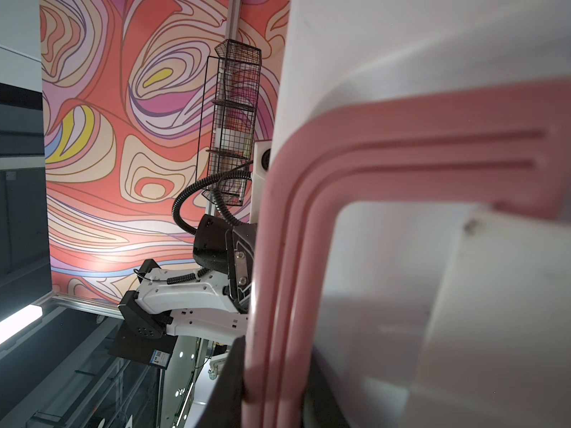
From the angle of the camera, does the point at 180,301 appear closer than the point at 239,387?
No

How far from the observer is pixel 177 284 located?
382mm

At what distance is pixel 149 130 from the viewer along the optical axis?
0.72 metres

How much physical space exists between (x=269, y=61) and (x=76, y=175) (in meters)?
0.71

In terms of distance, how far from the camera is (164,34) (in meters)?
0.67

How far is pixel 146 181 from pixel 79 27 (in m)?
0.45

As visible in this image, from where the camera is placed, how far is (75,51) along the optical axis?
66.6cm

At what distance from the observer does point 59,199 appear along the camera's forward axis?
759 mm

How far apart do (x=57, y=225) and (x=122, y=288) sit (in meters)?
0.30

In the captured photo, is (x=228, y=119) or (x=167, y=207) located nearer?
(x=228, y=119)

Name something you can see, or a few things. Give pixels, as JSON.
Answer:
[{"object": "pink handle", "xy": [283, 259]}]

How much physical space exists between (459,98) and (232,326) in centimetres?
49.5

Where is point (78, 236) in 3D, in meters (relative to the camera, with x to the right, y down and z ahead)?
(-0.728, 0.073, 0.789)

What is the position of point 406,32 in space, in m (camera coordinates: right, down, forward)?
(0.024, -0.034, 0.050)

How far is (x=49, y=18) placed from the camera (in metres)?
0.65

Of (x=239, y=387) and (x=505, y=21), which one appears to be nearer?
(x=505, y=21)

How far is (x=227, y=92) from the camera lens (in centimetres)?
69.0

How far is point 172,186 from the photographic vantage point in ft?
2.50
